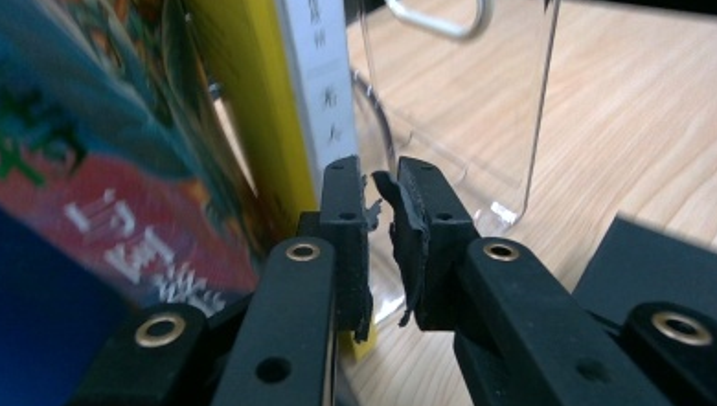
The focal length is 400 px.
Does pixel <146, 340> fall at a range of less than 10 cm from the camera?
yes

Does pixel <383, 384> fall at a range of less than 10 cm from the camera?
no

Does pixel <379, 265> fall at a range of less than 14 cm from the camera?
no

